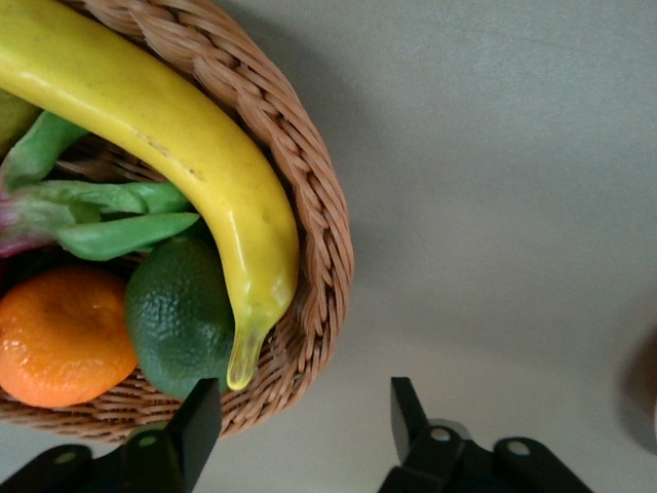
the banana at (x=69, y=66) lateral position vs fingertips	Left: 8.4 cm
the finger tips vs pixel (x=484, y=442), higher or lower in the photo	Higher
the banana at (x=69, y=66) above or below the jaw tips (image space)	Above
